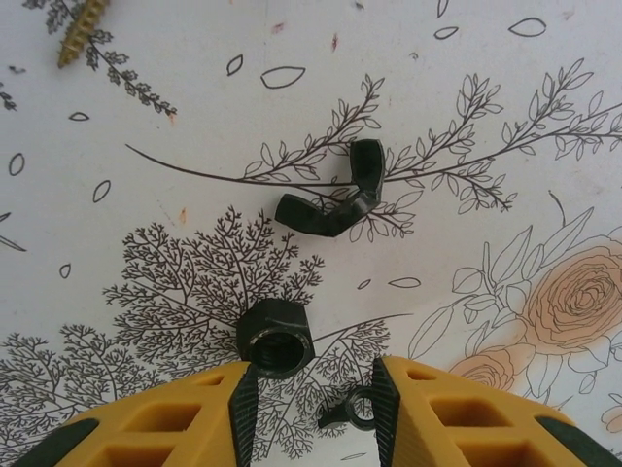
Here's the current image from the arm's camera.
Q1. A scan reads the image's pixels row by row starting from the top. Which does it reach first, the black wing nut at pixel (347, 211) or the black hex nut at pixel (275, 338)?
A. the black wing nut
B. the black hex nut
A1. A.

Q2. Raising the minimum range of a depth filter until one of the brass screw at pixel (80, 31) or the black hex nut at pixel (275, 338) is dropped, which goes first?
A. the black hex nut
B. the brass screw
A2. B.

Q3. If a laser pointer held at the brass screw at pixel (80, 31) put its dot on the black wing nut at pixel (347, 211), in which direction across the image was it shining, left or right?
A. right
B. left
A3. A.

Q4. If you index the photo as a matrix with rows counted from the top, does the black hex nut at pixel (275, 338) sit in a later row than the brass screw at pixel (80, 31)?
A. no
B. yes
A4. B.

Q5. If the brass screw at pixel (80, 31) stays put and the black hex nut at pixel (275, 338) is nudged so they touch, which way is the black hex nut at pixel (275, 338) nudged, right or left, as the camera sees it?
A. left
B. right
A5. A.

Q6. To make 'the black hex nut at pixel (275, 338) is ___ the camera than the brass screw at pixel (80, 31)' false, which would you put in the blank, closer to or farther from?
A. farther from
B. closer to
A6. B.

